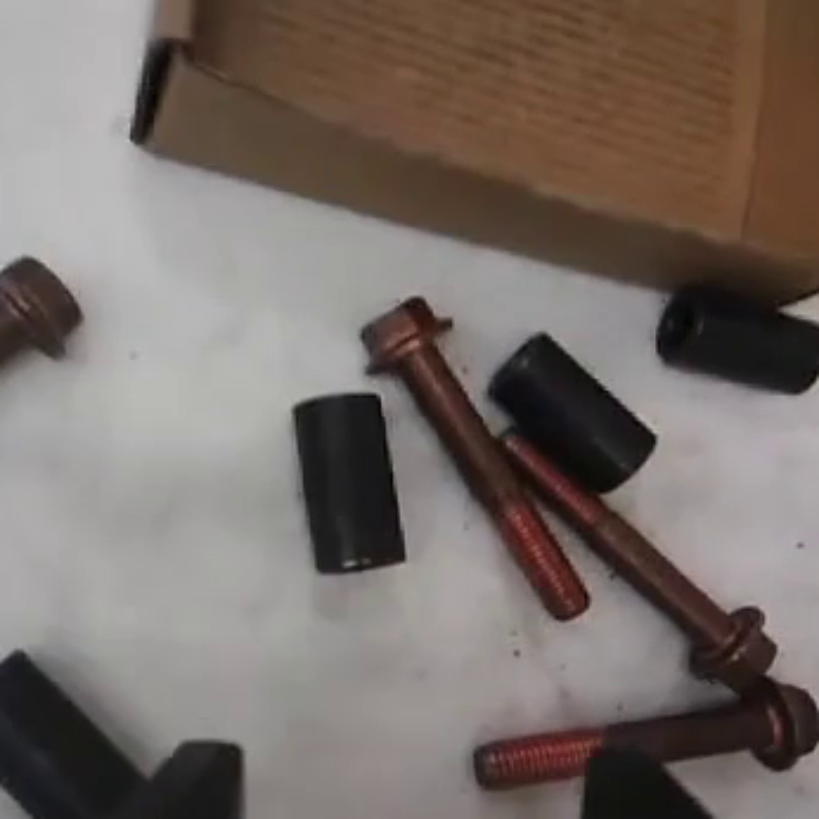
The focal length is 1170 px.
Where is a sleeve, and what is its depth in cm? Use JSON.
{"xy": [34, 739], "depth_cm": 19.5}
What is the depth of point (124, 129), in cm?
23.3
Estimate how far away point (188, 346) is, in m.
0.230
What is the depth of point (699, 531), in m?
0.264
